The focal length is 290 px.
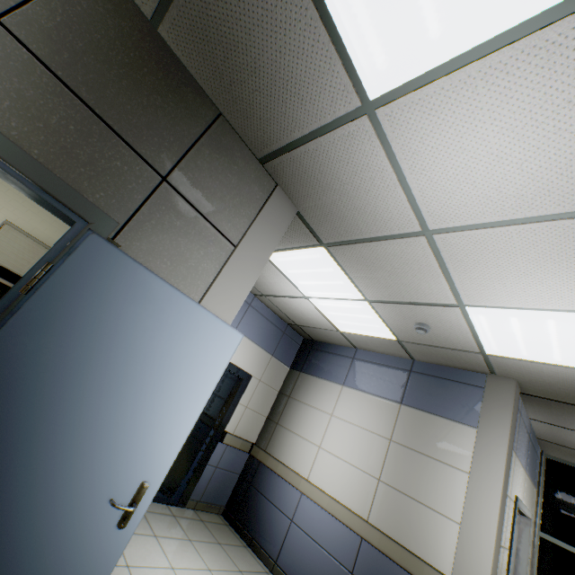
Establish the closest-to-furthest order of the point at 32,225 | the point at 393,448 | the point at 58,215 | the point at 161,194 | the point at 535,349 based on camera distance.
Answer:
the point at 58,215 < the point at 161,194 < the point at 535,349 < the point at 393,448 < the point at 32,225

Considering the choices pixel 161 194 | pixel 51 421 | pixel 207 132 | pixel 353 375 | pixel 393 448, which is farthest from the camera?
pixel 353 375

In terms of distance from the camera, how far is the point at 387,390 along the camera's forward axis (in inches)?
169

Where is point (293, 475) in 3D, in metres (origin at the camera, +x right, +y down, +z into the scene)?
(0.09, 2.84, 4.34)

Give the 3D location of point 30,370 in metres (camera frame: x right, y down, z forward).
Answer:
(-1.17, 0.38, 1.31)

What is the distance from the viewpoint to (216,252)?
6.82ft

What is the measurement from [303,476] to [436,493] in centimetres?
185

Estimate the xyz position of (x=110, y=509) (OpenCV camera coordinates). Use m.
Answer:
(-0.91, 1.14, 1.48)

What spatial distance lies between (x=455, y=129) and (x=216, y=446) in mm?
5024

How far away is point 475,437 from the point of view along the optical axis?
10.9ft

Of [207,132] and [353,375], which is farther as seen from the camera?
[353,375]

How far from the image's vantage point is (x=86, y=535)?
1416 millimetres

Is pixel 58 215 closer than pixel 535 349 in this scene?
Yes

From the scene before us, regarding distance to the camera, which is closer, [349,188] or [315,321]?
[349,188]

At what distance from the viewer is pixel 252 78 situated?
1.74m

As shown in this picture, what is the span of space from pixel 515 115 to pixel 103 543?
2.88 meters

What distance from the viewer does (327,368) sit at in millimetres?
5188

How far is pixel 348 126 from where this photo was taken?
67.8 inches

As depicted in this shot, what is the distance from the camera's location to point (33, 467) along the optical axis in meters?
1.30

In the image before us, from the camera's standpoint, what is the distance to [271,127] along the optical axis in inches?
77.6

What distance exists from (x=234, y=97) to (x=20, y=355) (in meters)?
1.88

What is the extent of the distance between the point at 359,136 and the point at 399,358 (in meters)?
3.65

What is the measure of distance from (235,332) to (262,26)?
1739 mm
